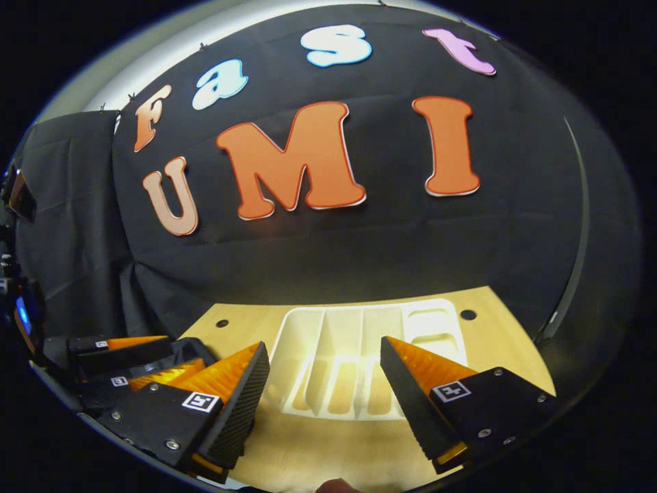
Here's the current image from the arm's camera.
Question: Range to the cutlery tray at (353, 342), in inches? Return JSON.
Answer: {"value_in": 17.8}

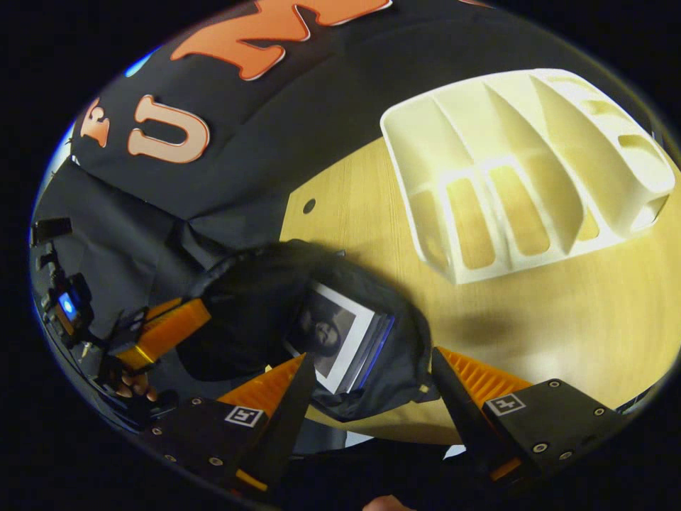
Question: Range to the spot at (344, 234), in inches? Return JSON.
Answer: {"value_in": 19.8}

